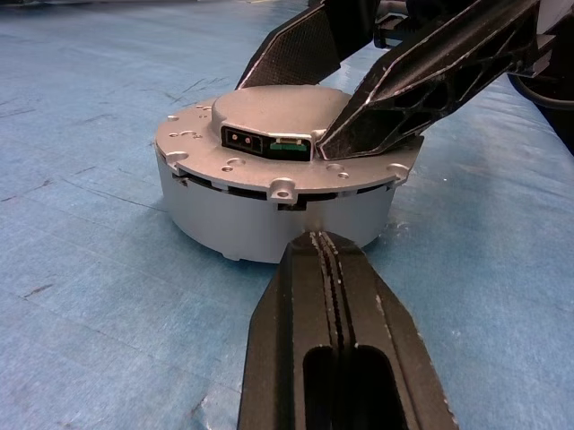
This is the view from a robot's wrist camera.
Which one is more distant from the lens: the spot at [360, 303] or the spot at [126, 319]? the spot at [126, 319]
Could you estimate how far the spot at [61, 282] is from the camera? 10.3 centimetres
Checking: how far is the spot at [161, 195] from my camera right now? 14.5 centimetres
What's the depth of the spot at [164, 27] in this frame? 42.8 centimetres
how far is the spot at [164, 27] from the spot at [161, 195] in real life 37.5 centimetres
I need to know which is nearer the camera, the spot at [104, 267] or the spot at [49, 350]. the spot at [49, 350]
Kindly provide the distance between the spot at [104, 267] and the spot at [49, 350]. 2.9 centimetres
